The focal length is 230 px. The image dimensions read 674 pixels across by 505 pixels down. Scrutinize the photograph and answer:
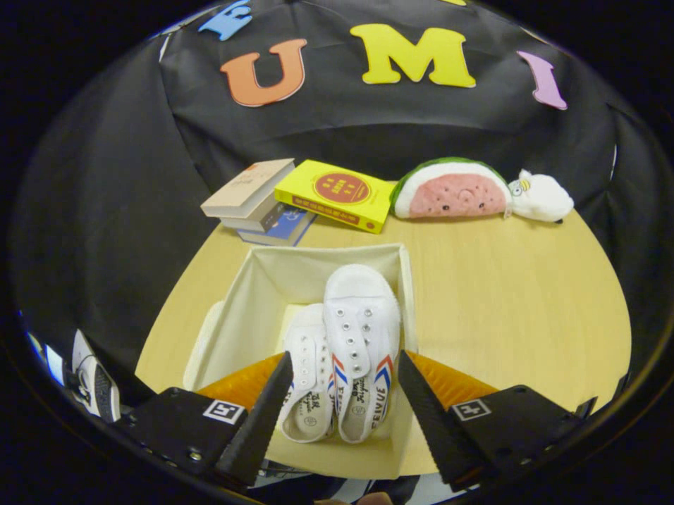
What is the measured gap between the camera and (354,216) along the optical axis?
48.3 centimetres

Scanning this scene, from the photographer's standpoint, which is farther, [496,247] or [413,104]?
[413,104]

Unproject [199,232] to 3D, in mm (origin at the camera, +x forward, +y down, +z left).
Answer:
(846, -100, 595)

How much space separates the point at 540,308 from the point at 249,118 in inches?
40.02

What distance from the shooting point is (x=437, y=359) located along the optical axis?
0.266m

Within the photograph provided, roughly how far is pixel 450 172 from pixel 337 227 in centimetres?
30.3

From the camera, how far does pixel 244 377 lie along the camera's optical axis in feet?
0.345

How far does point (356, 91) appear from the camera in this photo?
0.532 m

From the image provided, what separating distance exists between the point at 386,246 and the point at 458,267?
0.234 m

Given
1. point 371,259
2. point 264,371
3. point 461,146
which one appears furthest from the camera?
point 461,146

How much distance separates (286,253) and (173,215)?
0.766 meters

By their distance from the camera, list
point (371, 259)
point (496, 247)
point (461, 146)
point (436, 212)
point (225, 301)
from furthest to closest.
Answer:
point (461, 146), point (436, 212), point (496, 247), point (371, 259), point (225, 301)

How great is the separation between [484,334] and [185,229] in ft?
3.362

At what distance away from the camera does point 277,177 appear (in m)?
0.563

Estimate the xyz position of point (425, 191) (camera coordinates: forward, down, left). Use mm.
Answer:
(452, -154, -190)

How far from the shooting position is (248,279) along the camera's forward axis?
0.266m

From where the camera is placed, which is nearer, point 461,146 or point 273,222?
point 273,222

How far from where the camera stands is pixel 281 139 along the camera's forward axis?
2.248 ft

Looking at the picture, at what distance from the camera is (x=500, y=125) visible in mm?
476

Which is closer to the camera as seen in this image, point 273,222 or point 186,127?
point 273,222

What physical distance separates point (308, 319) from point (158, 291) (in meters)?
0.785

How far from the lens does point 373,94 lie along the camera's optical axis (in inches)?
20.83

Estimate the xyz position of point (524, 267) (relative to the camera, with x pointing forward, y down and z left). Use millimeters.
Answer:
(345, 34, -379)
